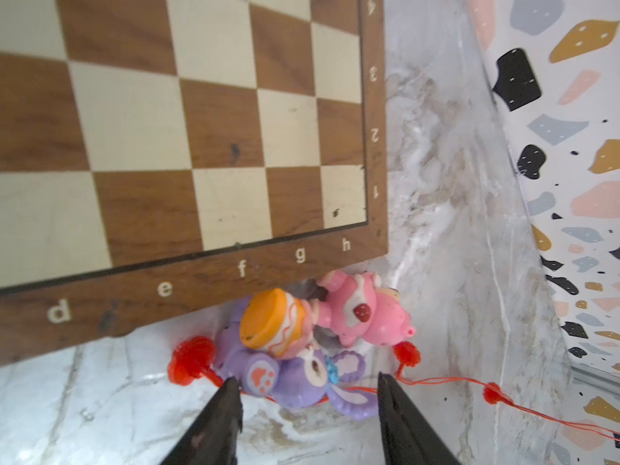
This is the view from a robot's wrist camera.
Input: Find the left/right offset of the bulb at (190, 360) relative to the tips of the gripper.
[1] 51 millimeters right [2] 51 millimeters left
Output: [2]
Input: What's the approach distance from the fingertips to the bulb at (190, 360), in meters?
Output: 0.015 meters
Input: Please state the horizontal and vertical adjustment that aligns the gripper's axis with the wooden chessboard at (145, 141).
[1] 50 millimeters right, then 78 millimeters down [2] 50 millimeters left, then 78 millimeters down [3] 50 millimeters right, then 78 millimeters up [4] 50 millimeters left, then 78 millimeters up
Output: [4]
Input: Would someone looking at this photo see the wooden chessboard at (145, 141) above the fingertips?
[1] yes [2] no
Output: [1]
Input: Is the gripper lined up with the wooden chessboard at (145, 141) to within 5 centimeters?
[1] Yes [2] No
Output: [2]
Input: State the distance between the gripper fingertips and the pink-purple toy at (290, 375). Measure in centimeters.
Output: 1.7 centimeters
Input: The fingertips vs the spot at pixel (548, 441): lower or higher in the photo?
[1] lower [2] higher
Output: [2]
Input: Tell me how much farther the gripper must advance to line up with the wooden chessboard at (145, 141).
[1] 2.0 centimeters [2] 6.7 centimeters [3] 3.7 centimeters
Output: [1]
